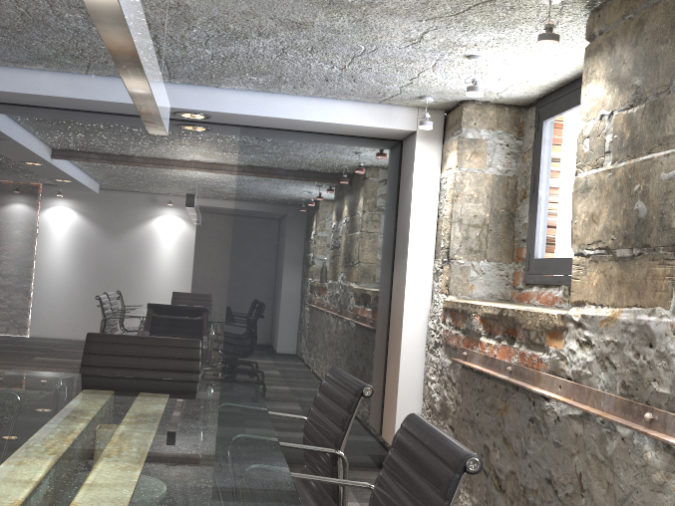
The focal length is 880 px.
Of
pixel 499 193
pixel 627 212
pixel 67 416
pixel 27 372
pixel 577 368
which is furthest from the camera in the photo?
pixel 499 193

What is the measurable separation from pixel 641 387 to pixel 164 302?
10.9 ft

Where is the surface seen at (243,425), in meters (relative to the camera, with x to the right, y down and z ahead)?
(-0.26, 0.48, 2.44)

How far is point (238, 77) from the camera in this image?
462 centimetres

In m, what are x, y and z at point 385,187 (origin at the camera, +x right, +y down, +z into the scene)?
(0.29, -0.40, 5.43)

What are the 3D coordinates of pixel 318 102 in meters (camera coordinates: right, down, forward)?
(-0.11, -0.85, 5.00)

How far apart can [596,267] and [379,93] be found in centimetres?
216

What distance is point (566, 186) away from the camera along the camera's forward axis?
4.24m

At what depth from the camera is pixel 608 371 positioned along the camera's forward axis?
2756mm

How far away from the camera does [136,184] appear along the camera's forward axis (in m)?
5.25

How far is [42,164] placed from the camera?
518 centimetres

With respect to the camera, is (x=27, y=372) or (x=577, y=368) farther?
(x=27, y=372)

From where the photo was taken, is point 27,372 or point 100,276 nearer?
point 27,372

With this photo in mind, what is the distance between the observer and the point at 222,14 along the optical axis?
11.5ft

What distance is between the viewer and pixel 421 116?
16.7 ft

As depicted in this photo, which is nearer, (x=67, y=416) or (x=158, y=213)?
(x=67, y=416)

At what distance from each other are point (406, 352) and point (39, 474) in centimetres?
346

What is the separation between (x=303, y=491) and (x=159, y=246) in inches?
107

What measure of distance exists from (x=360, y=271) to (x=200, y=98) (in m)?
1.42

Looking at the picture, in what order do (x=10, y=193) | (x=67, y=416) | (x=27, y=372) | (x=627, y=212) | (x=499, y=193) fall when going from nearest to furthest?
1. (x=67, y=416)
2. (x=627, y=212)
3. (x=27, y=372)
4. (x=499, y=193)
5. (x=10, y=193)

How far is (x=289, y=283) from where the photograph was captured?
534 centimetres

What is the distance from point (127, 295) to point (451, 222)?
1964 mm

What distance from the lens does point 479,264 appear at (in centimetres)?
478
